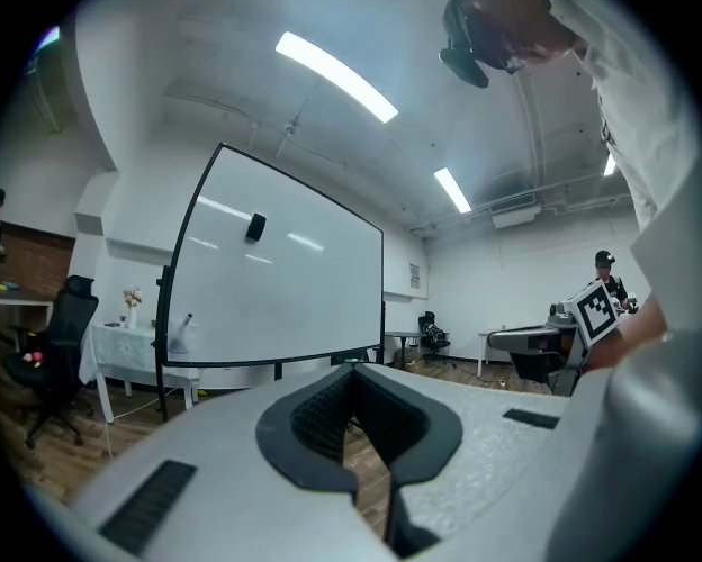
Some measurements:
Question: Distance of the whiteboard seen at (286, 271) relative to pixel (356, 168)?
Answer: 2.52 m

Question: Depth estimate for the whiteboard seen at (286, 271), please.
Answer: 0.75 m

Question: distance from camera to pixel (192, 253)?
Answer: 0.47 m

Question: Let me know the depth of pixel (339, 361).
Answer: 2.09 m

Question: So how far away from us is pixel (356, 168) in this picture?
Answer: 2.47 m

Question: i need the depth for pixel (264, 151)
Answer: 1.94 m

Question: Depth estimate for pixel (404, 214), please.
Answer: 3.51 m

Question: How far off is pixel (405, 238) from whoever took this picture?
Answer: 3.79 m

